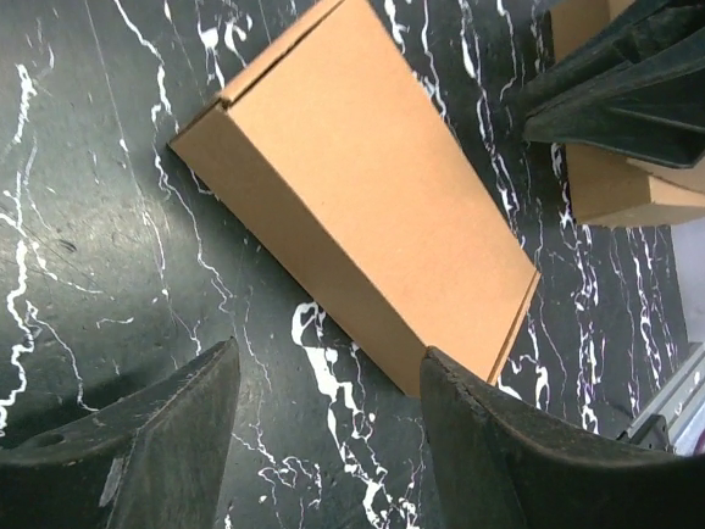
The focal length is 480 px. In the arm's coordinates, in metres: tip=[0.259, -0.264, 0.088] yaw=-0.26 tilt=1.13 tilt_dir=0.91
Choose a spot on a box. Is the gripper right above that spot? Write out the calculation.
Box: pixel (329, 151)
Spot straight below the gripper: (222, 353)
Offset right in the picture ≈ 0.015 m
Offset up in the picture ≈ 0.076 m
Picture right, in the arm's axes = (cos(yaw), sin(yaw)) = (cos(-0.26), sin(-0.26)) = (0.966, -0.257)
Picture up, in the arm's axes = (-sin(yaw), cos(yaw)) = (0.257, 0.966)
Move = offset right * picture right + offset up * picture up = 0.015 * (0.966, -0.257) + 0.076 * (0.257, 0.966) = (0.034, 0.070) m
Goal = tip + move = (0.259, -0.264) + (0.034, 0.070) = (0.293, -0.194) m
Length of the move = sqrt(0.034^2 + 0.070^2) = 0.078 m
Lined up (within 0.02 m)? 0.078 >= 0.02, so no
